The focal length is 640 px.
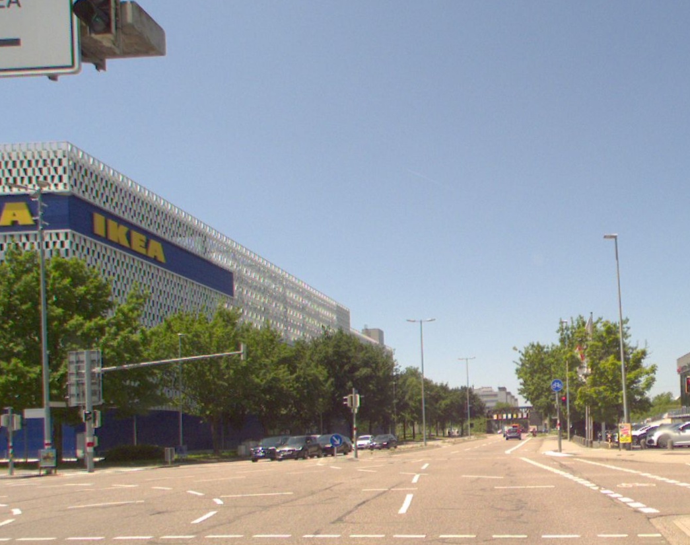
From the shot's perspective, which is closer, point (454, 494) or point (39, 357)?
point (454, 494)

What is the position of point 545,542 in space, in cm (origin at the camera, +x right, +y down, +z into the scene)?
(236, 319, 715)

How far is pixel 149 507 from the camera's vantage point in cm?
1414

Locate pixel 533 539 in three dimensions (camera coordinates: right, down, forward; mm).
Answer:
(2283, 3233, 7370)

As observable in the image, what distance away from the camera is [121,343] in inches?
2041

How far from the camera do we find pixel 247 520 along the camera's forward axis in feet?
35.2

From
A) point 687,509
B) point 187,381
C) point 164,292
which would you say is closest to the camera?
point 687,509

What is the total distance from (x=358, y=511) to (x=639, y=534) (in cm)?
530

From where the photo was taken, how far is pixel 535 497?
1146cm

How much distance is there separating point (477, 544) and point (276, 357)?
61793 mm

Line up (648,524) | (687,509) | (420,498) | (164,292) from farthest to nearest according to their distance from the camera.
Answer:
1. (164,292)
2. (420,498)
3. (687,509)
4. (648,524)

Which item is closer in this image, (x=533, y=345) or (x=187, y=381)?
(x=187, y=381)

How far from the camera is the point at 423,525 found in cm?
889

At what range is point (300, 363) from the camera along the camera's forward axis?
7354 cm

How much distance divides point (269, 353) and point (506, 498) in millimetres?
50788

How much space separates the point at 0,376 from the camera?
179ft

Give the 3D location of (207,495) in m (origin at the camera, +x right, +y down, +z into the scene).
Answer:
(-3.14, 5.19, 16.01)

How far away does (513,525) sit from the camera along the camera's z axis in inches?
332

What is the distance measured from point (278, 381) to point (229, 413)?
5.13 metres

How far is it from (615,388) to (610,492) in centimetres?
2139

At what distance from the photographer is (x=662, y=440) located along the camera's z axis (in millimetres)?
28236

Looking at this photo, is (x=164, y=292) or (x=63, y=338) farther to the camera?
(x=164, y=292)

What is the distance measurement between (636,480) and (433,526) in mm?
7422
